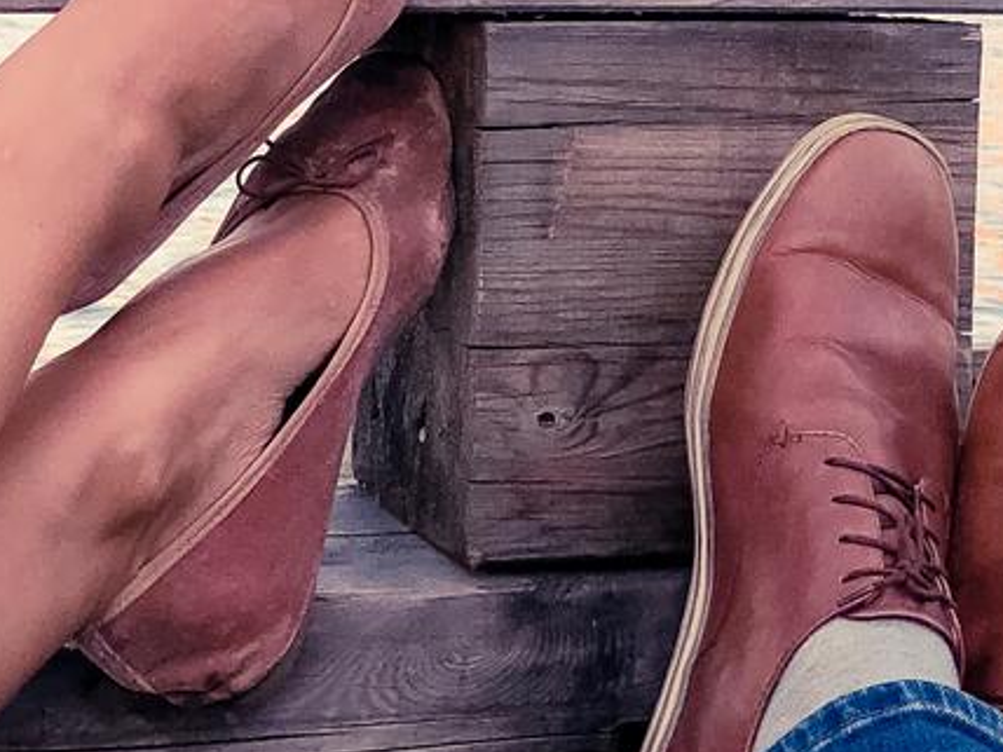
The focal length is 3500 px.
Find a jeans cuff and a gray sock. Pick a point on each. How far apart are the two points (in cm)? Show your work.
Jeans cuff: pixel (882, 722), depth ≈ 101.8 cm
Gray sock: pixel (851, 668), depth ≈ 108.9 cm
Gap across the image ≈ 0.6 cm
Depth gap = 108.9 - 101.8 = 7.1 cm
Straight-line distance = sqrt(gap across the image^2 + depth gap^2) = sqrt(0.6^2 + 7.1^2) = 7.1 cm
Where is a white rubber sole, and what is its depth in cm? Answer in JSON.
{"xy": [697, 495], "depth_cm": 113.5}
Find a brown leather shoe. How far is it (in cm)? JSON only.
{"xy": [802, 467], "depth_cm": 112.7}
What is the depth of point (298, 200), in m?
1.12
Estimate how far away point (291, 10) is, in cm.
109.0
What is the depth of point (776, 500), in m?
1.12
